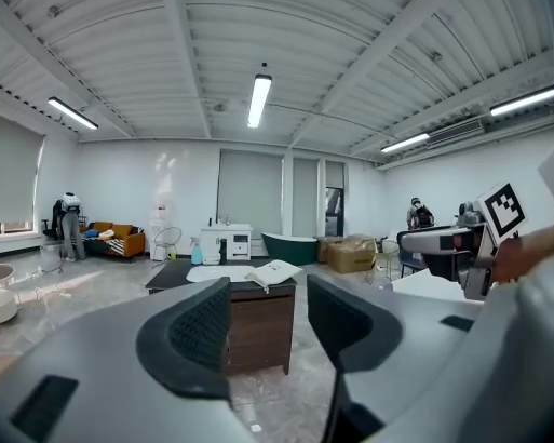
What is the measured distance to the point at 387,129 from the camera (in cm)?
264.5

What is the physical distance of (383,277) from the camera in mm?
2602

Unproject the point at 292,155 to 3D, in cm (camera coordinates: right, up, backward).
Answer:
(38.2, 161.3, -374.3)

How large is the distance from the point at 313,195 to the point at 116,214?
4.762 metres

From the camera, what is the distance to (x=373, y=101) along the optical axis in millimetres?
1906

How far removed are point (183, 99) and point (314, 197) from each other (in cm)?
350.0

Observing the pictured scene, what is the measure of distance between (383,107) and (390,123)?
637 mm

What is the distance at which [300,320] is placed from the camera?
1617mm

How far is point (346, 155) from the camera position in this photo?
151.58 inches

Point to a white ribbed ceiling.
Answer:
[191, 34]

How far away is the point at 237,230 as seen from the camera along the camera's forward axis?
304.7cm

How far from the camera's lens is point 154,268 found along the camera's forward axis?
2479mm

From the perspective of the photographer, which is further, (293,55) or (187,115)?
(187,115)

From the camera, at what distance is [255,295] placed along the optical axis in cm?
81.2

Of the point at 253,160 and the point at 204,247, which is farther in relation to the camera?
the point at 253,160

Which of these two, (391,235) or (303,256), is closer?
(303,256)

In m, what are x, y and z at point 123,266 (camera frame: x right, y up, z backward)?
(-2.713, -0.899, -2.226)

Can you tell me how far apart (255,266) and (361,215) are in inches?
159.87
